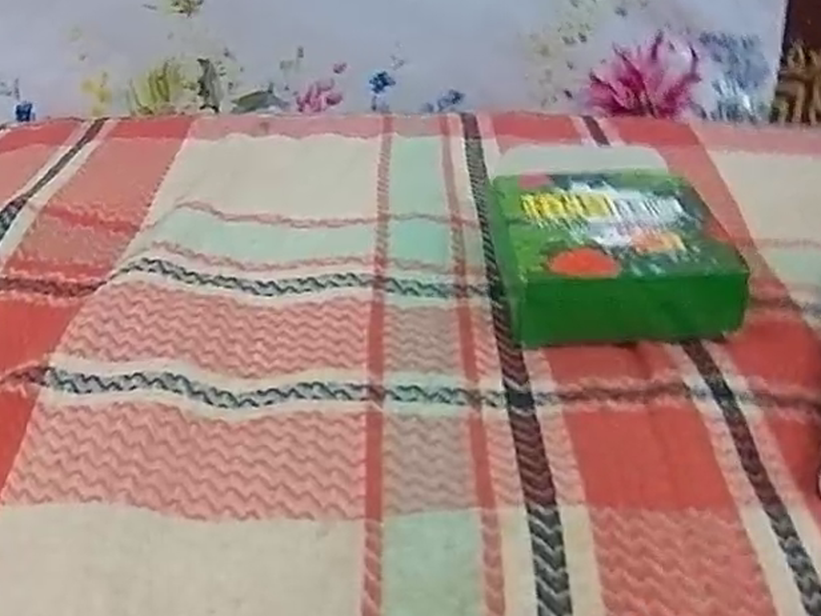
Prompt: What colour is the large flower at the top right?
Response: Pink

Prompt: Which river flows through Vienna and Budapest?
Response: the Danube

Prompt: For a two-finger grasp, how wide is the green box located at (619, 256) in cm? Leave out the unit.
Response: 6

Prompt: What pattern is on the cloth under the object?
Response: plaid with zigzag lines

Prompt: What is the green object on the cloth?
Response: a small box

